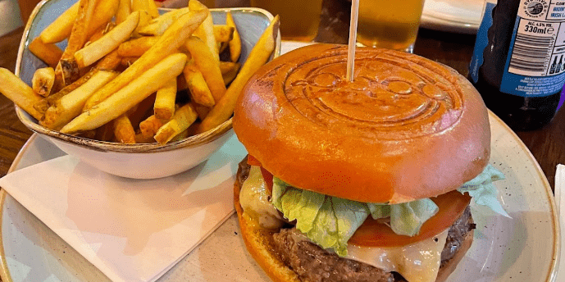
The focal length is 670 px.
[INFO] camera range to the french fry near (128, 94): 303 mm.
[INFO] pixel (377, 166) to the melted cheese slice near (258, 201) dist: 67 mm.
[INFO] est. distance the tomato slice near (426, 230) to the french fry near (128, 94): 145 mm.
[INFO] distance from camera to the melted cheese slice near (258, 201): 310 mm.
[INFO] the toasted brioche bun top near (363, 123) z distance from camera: 278 mm.
